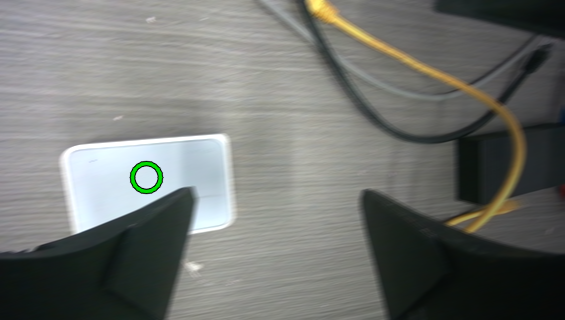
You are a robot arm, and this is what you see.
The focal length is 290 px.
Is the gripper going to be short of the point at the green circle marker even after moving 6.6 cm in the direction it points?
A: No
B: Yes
A
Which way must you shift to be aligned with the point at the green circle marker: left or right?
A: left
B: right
A
